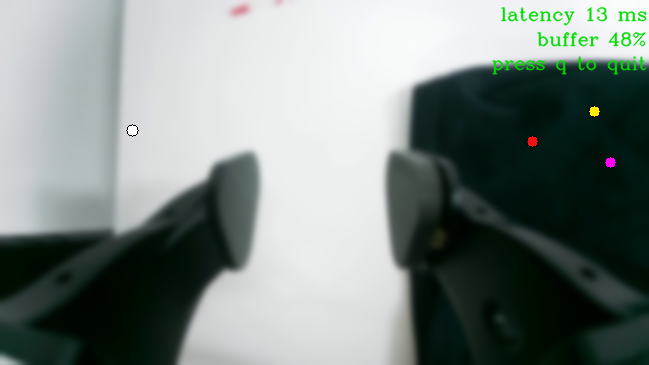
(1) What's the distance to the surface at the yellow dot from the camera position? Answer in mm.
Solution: ~174 mm
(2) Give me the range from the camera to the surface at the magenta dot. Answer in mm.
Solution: ~170 mm
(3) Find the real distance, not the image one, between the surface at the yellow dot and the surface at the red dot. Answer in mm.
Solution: ~38 mm
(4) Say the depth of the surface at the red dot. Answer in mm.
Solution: ~187 mm
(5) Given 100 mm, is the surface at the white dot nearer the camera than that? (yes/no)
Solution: No
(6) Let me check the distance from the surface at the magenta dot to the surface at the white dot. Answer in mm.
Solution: ~427 mm
